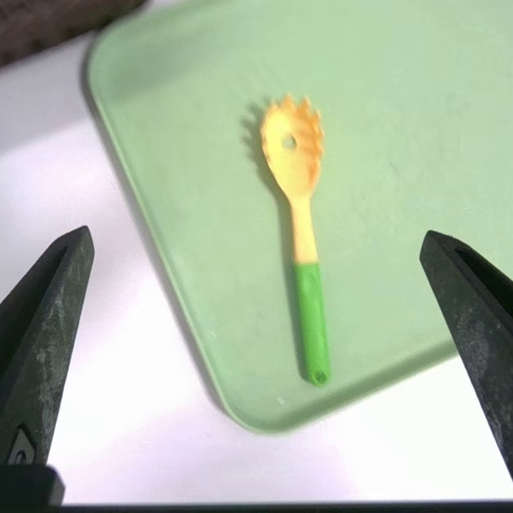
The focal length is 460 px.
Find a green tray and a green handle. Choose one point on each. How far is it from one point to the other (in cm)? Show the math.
Green tray: at (496, 102), depth ≈ 29.9 cm
Green handle: at (306, 269), depth ≈ 27.6 cm
Gap in the image plane ≈ 17.0 cm
Depth gap = 29.9 - 27.6 = 2.3 cm
Distance = √(gap in the image plane² + depth gap²) = √(17.0² + 2.3²) = 17.2 cm
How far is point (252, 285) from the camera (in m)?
0.287
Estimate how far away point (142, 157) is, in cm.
28.4
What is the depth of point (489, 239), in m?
0.297
